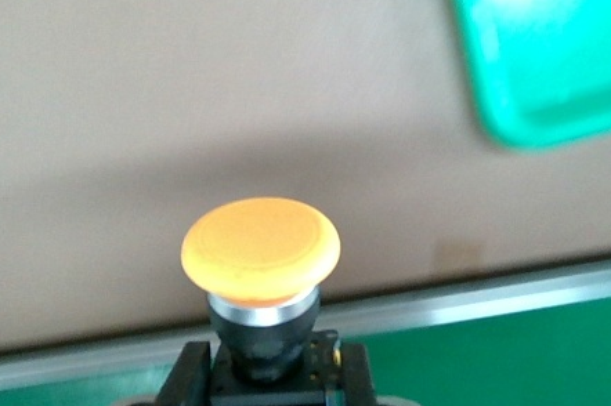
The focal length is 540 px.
the yellow-capped button grip opening ... 39 mm
the green tray at pixel (x=581, y=51) distance to camera ... 293 mm
distance from the yellow-capped button at pixel (x=256, y=252) to the green tray at pixel (x=581, y=51) ... 247 mm
